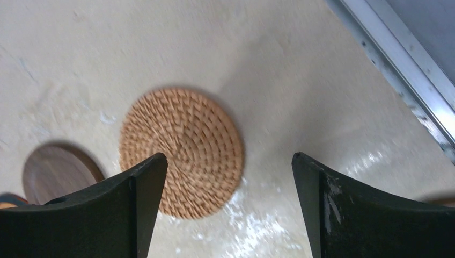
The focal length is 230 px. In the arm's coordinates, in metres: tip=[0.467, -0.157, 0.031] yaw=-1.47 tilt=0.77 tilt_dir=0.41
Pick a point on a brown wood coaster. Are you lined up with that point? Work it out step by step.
Brown wood coaster: pixel (62, 171)
Spot straight below the gripper: (234, 152)
Error right in the picture ≈ -0.152 m
Error up in the picture ≈ -0.026 m
Picture right, in the arm's axes = (cos(yaw), sin(yaw)) = (cos(-1.47), sin(-1.47)) = (0.101, -0.995)
Picture up, in the arm's axes = (-sin(yaw), cos(yaw)) = (0.995, 0.101)
Move = error right · picture right + error up · picture up = -0.152 · (0.101, -0.995) + (-0.026) · (0.995, 0.101) = (-0.041, 0.149) m
Goal = tip + move = (0.467, -0.157) + (-0.041, 0.149) = (0.426, -0.008) m
Length of the move = √((-0.041)² + 0.149²) = 0.155 m
Lined up (within 0.02 m)? 0.155 ≥ 0.02, so no
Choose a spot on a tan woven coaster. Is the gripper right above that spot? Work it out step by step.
Tan woven coaster: pixel (177, 124)
Spot straight below the gripper: (234, 152)
Error right in the picture ≈ -0.041 m
Error up in the picture ≈ 0.017 m
Picture right, in the arm's axes = (cos(yaw), sin(yaw)) = (cos(-1.47), sin(-1.47)) = (0.101, -0.995)
Picture up, in the arm's axes = (-sin(yaw), cos(yaw)) = (0.995, 0.101)
Move = error right · picture right + error up · picture up = -0.041 · (0.101, -0.995) + 0.017 · (0.995, 0.101) = (0.013, 0.043) m
Goal = tip + move = (0.467, -0.157) + (0.013, 0.043) = (0.480, -0.114) m
Length of the move = √(0.013² + 0.043²) = 0.045 m
Lined up (within 0.02 m)? 0.045 ≥ 0.02, so no
